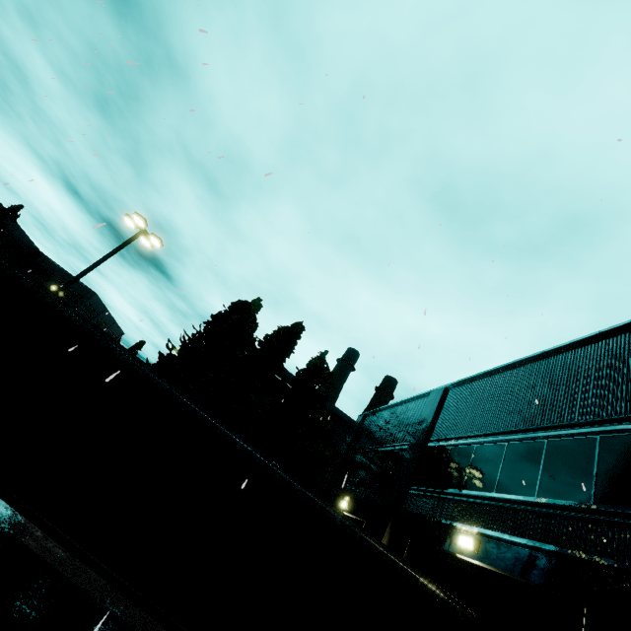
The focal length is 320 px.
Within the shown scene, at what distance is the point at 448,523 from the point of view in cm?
784

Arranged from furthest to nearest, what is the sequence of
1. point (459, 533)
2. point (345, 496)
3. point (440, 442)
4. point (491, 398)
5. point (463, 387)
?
point (345, 496) > point (463, 387) > point (440, 442) > point (491, 398) > point (459, 533)

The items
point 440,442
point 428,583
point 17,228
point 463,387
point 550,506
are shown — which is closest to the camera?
point 428,583

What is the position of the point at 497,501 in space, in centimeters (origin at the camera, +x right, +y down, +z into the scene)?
(423, 432, 733)

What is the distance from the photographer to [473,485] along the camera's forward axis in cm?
846

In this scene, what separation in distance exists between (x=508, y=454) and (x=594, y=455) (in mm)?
2136

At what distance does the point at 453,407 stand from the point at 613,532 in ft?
21.5

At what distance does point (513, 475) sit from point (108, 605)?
360 inches

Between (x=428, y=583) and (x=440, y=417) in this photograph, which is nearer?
(x=428, y=583)

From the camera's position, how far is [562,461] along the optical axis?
6.71 meters

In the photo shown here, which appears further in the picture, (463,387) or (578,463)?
(463,387)

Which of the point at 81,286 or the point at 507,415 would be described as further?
the point at 81,286

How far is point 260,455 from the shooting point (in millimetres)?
5770

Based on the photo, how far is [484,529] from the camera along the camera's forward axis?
6812mm

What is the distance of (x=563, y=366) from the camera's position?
823 cm

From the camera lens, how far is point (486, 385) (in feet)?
34.9

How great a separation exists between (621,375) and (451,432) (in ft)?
17.1

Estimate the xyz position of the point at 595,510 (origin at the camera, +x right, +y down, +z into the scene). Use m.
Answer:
(4.86, 3.37, 5.46)

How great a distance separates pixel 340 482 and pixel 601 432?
12.7 meters

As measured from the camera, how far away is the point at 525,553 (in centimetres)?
602

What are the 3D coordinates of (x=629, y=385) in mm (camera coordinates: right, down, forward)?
(6330, 1421, 6359)

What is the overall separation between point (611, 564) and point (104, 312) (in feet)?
300

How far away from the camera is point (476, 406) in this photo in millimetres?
10383
